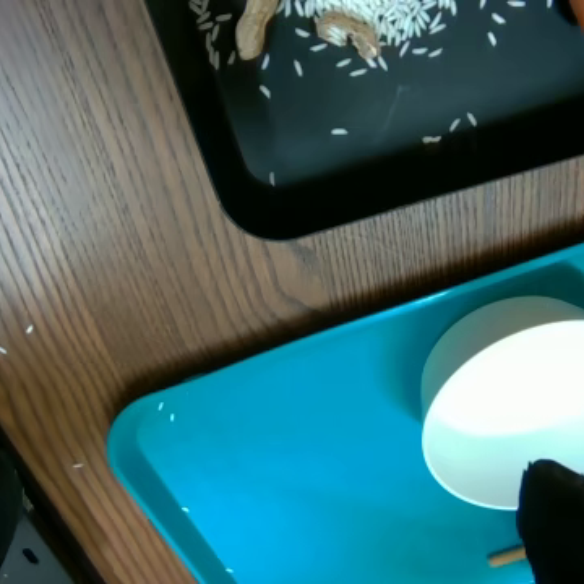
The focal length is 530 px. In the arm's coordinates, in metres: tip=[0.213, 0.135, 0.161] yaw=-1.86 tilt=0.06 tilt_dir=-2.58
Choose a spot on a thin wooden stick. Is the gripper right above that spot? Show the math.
Thin wooden stick: pixel (508, 557)
Where the gripper would land: (255, 208)
Offset right in the image ≈ 0.182 m
Offset up in the image ≈ -0.267 m
Image right, in the arm's axes = (cos(yaw), sin(yaw)) = (cos(-1.86), sin(-1.86)) = (-0.285, -0.958)
Image up, in the arm's axes = (-sin(yaw), cos(yaw)) = (0.958, -0.285)
Move = offset right · image right + offset up · image up = 0.182 · (-0.285, -0.958) + (-0.267) · (0.958, -0.285) = (-0.308, -0.098) m
New position = tip + move = (0.213, 0.135) + (-0.308, -0.098) = (-0.095, 0.037) m
Distance to move = √((-0.308)² + (-0.098)²) = 0.323 m
Lined up (within 0.02 m)? 0.323 ≥ 0.02, so no
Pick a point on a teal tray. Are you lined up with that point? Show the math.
Teal tray: pixel (266, 461)
Where the gripper would land: (255, 208)
Offset right in the image ≈ 0.008 m
Offset up in the image ≈ -0.173 m
Image right, in the arm's axes = (cos(yaw), sin(yaw)) = (cos(-1.86), sin(-1.86)) = (-0.285, -0.958)
Image up, in the arm's axes = (-sin(yaw), cos(yaw)) = (0.958, -0.285)
Move = offset right · image right + offset up · image up = 0.008 · (-0.285, -0.958) + (-0.173) · (0.958, -0.285) = (-0.168, 0.042) m
New position = tip + move = (0.213, 0.135) + (-0.168, 0.042) = (0.045, 0.177) m
Distance to move = √((-0.168)² + 0.042²) = 0.173 m
Lined up (within 0.02 m)? 0.173 ≥ 0.02, so no
